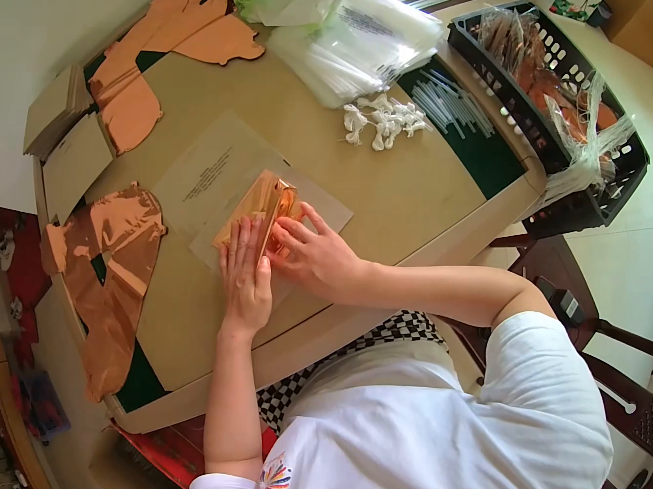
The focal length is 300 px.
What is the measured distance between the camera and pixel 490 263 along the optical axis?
113.7 centimetres

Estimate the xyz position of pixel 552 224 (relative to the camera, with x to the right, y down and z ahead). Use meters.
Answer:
(0.501, -0.048, 0.526)

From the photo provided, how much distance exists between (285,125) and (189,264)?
0.259m

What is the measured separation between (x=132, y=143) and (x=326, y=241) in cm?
41.4

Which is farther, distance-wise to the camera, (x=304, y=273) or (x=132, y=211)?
(x=132, y=211)

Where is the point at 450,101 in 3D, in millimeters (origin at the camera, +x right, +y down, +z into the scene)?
(208, -236, 429)

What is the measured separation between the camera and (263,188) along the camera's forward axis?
415 mm

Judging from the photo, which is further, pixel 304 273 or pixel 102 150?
pixel 102 150

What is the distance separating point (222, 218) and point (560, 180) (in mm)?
572

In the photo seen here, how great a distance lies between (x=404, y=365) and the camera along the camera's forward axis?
0.426m

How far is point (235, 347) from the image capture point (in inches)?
13.74

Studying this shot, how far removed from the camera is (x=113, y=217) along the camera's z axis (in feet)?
1.430

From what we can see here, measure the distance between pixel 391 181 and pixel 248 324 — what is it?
0.273 metres

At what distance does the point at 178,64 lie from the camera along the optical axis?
0.464 metres

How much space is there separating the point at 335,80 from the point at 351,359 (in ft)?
1.508

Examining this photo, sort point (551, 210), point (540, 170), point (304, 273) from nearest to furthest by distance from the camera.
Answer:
point (304, 273) → point (540, 170) → point (551, 210)

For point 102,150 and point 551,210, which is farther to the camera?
point 551,210

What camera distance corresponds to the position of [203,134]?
441 millimetres

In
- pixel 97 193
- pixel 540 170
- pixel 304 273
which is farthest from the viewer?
pixel 97 193

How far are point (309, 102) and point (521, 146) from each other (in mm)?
365

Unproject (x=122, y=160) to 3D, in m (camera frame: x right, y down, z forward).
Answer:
(-0.377, -0.162, 0.453)

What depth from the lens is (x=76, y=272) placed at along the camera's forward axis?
444 millimetres

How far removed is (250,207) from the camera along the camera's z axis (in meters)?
0.417
